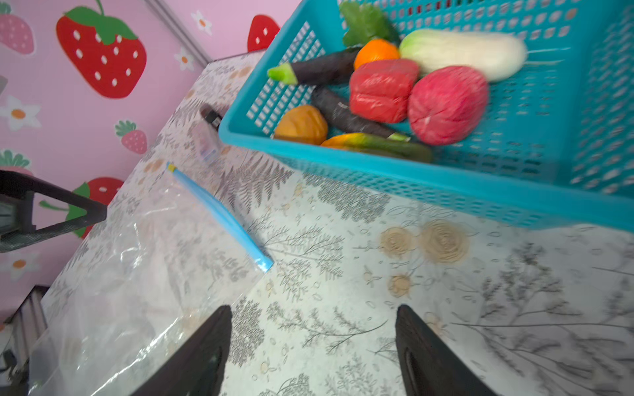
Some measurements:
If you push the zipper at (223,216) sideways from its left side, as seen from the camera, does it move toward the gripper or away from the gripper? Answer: Toward the gripper
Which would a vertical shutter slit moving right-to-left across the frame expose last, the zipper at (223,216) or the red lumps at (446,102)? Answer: The zipper
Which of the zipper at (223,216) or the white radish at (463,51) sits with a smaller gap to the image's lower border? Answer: The zipper
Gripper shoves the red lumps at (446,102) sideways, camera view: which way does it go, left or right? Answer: Right
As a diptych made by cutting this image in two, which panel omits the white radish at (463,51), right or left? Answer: Left
